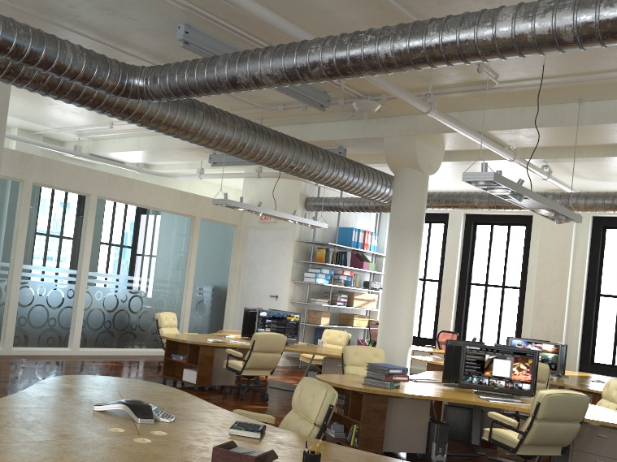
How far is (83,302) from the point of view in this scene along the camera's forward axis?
1300 cm

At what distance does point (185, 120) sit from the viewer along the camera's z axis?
27.3ft

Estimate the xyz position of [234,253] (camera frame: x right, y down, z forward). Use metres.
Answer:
(-1.72, 0.53, 16.65)

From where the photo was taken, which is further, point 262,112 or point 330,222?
point 330,222

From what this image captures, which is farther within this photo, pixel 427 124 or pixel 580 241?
pixel 580 241

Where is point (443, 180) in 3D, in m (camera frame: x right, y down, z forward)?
(2.89, -1.10, 16.56)

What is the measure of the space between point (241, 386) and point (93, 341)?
398cm

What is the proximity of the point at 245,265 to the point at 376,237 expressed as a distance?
3.35 meters

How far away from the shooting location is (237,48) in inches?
338

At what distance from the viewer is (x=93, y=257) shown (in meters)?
13.3

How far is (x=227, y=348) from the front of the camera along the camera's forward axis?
36.5ft

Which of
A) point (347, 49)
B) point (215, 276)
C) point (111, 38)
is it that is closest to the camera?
point (347, 49)

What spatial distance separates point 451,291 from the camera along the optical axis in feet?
58.4

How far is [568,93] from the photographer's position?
953 cm

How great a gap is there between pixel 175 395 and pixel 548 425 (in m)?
3.61

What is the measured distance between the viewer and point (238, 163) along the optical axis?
13.5m

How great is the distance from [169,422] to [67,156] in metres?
12.7

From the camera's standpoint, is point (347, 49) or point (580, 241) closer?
point (347, 49)

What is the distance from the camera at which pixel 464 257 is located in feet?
58.8

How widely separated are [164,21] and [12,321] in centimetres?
647

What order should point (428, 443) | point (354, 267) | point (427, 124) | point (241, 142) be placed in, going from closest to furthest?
point (428, 443) → point (241, 142) → point (427, 124) → point (354, 267)

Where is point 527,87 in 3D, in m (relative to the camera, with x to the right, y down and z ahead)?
(2.62, -1.74, 9.38)

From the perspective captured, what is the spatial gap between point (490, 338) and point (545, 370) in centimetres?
1253
